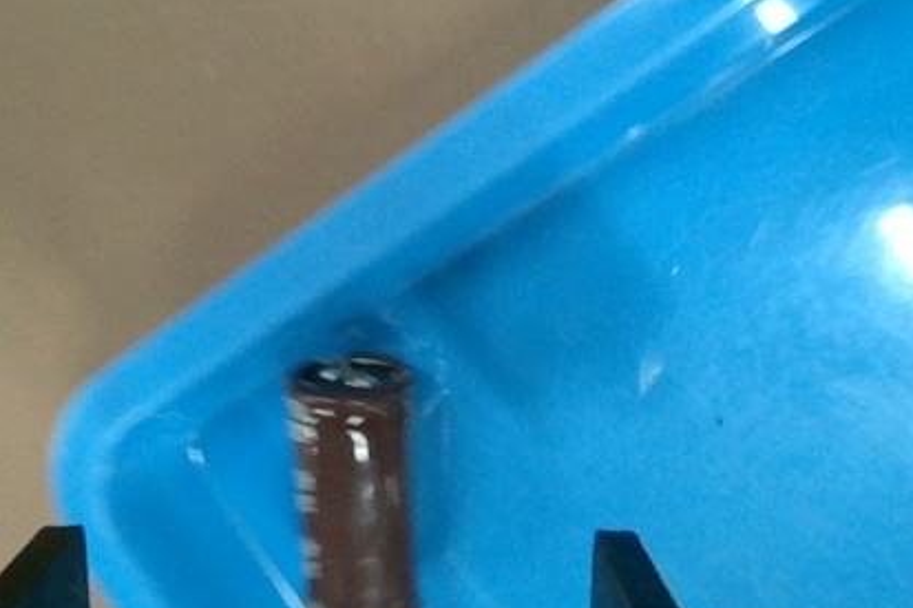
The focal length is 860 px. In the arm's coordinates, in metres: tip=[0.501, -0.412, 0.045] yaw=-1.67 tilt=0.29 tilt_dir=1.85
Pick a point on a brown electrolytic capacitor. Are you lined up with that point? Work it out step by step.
Brown electrolytic capacitor: pixel (354, 498)
Spot straight below the gripper: (371, 523)
Offset right in the picture: about -0.004 m
Offset up in the picture: about 0.006 m
Picture right, in the arm's axes = (cos(yaw), sin(yaw)) = (cos(-1.67), sin(-1.67)) = (-0.099, -0.995)
Picture up, in the arm's axes = (-sin(yaw), cos(yaw)) = (0.995, -0.099)
Move = offset right * picture right + offset up * picture up = -0.004 * (-0.099, -0.995) + 0.006 * (0.995, -0.099) = (0.006, 0.003) m
New position = tip + move = (0.501, -0.412) + (0.006, 0.003) = (0.507, -0.409) m
Distance to move = sqrt(0.006^2 + 0.003^2) = 0.007 m
Lined up (within 0.02 m)? 0.007 < 0.02, so yes
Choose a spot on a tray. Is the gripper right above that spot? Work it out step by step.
Tray: pixel (741, 286)
Spot straight below the gripper: (371, 523)
Offset right in the picture: about 0.075 m
Offset up in the picture: about 0.050 m
Picture right, in the arm's axes = (cos(yaw), sin(yaw)) = (cos(-1.67), sin(-1.67)) = (-0.099, -0.995)
Picture up, in the arm's axes = (-sin(yaw), cos(yaw)) = (0.995, -0.099)
Move = offset right * picture right + offset up * picture up = 0.075 * (-0.099, -0.995) + 0.050 * (0.995, -0.099) = (0.042, -0.080) m
New position = tip + move = (0.501, -0.412) + (0.042, -0.080) = (0.543, -0.492) m
Distance to move = sqrt(0.042^2 + (-0.080)^2) = 0.090 m
Lined up (within 0.02 m)? 0.090 >= 0.02, so no
